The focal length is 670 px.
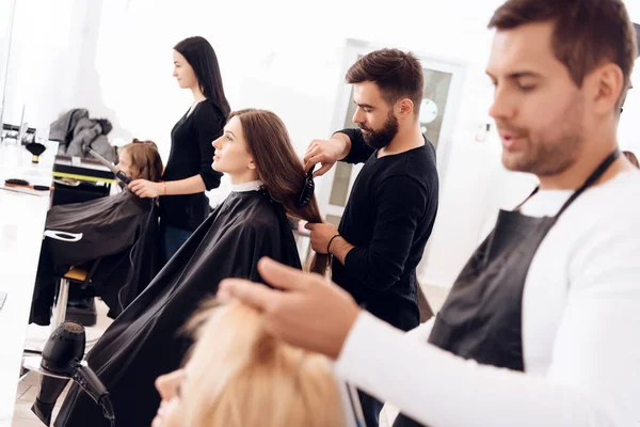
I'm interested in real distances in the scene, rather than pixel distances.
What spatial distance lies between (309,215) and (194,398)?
4.61ft

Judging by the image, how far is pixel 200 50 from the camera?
10.1 feet

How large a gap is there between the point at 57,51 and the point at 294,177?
4384 millimetres

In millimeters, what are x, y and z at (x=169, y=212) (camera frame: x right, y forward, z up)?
(-703, 3119, 2)

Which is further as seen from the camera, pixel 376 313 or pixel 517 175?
pixel 517 175

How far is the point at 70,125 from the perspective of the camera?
5.84 metres

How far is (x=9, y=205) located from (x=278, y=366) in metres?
2.64

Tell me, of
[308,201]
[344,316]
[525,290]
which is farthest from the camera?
[308,201]

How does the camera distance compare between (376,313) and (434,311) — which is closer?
(376,313)

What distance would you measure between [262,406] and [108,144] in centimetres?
524

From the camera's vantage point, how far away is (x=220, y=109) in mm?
3039

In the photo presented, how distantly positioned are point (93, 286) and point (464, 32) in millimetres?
4400

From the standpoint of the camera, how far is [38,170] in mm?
3996

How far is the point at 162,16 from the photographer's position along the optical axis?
19.9ft

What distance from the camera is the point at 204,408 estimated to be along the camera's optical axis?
85 centimetres

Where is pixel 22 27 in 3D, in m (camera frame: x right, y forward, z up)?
(-2.18, 4.93, 1.37)

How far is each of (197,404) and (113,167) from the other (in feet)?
8.70

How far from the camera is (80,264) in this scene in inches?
124

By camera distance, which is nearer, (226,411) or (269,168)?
(226,411)

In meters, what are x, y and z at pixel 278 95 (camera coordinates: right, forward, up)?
(-0.38, 6.26, 1.10)

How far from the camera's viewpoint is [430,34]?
20.5ft

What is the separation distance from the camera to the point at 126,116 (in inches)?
243

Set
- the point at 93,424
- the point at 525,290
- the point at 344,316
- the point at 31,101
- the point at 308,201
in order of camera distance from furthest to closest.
the point at 31,101, the point at 308,201, the point at 93,424, the point at 525,290, the point at 344,316
